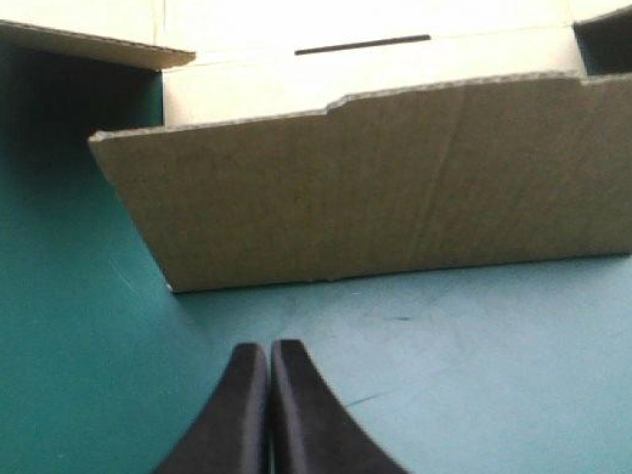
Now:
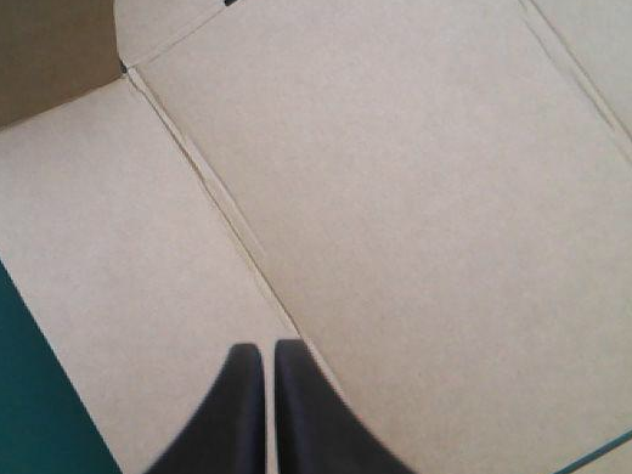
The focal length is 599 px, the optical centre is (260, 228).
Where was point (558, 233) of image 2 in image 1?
out of view
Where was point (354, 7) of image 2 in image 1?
out of view
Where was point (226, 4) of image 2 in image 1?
out of view
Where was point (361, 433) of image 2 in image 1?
on the gripper
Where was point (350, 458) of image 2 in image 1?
on the gripper
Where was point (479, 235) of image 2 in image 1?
out of view
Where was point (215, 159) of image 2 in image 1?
out of view
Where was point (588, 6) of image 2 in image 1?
out of view
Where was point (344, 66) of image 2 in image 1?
out of view
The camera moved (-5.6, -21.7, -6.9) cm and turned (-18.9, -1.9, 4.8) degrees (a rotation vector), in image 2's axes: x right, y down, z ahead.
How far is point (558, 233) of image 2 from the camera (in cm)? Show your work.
In image 1: out of view, so can't triangulate
Depth by eye: about 28.3 cm
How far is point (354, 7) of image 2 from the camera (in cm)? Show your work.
In image 1: out of view, so can't triangulate
Depth by eye: about 29.6 cm
